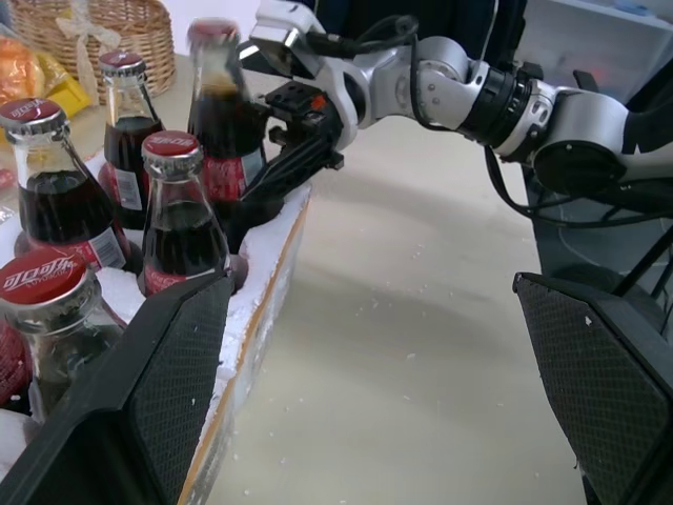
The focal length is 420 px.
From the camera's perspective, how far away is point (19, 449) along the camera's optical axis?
0.577 ft

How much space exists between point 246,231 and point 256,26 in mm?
140

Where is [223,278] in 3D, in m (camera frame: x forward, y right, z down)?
(0.096, -0.026, 0.005)

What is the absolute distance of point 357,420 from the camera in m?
0.296

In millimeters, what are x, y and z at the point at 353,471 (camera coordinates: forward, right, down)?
(270, 12, 142)

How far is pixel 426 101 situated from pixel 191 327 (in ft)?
0.981

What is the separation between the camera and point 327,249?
1.368 ft

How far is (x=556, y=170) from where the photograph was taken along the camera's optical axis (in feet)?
1.072

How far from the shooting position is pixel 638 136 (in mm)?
304

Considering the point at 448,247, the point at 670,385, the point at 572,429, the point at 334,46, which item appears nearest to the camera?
the point at 670,385

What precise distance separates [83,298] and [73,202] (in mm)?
118

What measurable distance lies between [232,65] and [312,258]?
204 millimetres

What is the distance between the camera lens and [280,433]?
28.1 centimetres

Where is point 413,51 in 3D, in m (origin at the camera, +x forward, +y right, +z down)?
(0.306, 0.058, -0.152)

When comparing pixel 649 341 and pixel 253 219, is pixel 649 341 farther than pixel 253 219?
No

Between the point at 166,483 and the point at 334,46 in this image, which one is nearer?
the point at 166,483

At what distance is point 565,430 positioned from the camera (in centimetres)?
8.0

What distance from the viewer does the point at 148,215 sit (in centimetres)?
21.7

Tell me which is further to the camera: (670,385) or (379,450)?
(379,450)

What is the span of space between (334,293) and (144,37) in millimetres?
452

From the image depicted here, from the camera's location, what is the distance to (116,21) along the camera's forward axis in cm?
52.6

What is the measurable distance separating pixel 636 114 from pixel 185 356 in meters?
0.375

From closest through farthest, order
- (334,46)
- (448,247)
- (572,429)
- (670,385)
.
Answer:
(670,385) < (572,429) < (334,46) < (448,247)
